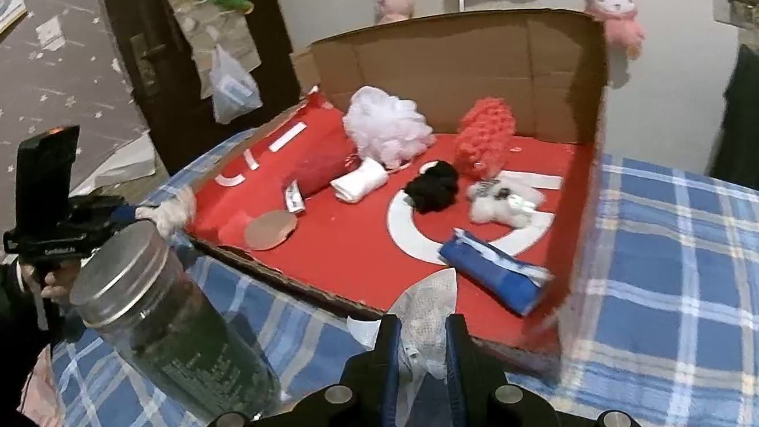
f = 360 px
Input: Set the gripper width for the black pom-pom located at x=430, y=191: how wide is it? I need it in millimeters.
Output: 45 mm
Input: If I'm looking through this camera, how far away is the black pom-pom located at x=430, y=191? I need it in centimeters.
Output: 27.8 cm
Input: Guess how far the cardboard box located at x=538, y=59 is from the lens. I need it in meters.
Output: 0.295 m
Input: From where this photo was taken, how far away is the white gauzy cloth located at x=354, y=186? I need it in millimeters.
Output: 318 mm
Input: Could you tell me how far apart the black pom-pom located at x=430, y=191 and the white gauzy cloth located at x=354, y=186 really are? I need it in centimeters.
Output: 8.0 cm
